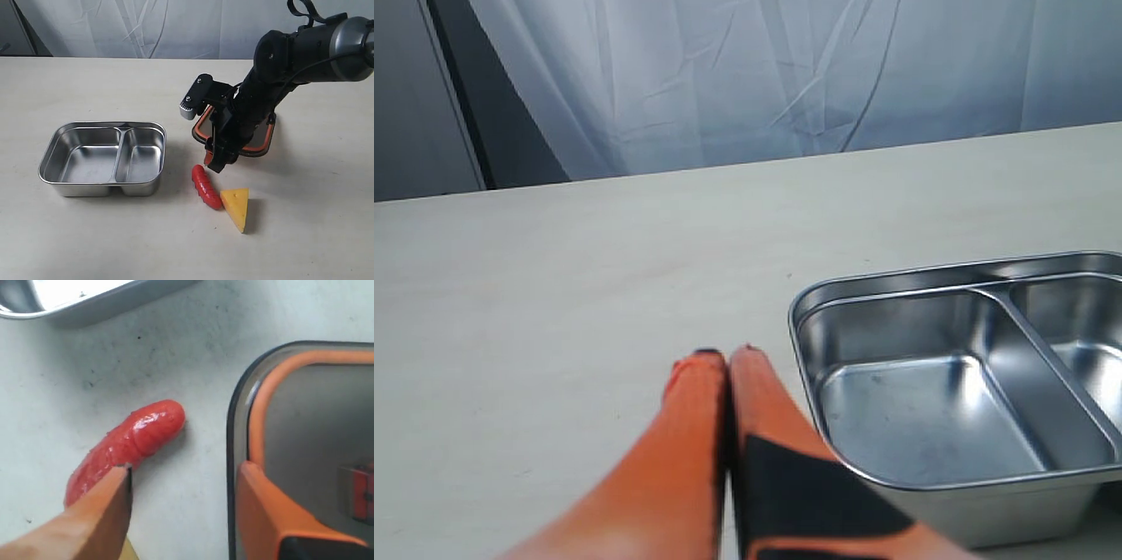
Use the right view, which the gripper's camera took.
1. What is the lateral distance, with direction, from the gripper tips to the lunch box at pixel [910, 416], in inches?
From here, 4.2 in right.
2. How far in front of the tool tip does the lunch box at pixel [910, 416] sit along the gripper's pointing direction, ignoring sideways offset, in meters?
0.195 m.
